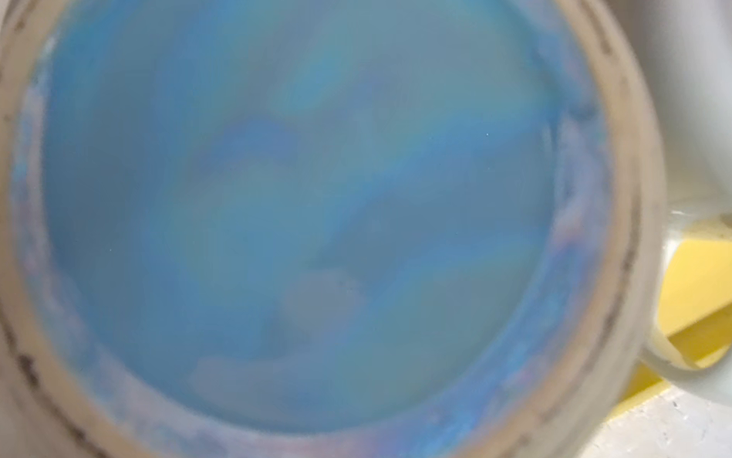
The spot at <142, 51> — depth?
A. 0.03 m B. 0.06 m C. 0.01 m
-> B
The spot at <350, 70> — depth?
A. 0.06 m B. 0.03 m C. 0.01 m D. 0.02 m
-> A
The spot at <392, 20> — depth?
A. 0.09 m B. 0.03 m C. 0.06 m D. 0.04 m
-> C
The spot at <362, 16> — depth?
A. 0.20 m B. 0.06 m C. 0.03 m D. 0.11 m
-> B
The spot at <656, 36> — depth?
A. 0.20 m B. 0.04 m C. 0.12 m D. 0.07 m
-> C
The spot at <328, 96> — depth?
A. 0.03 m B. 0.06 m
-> B
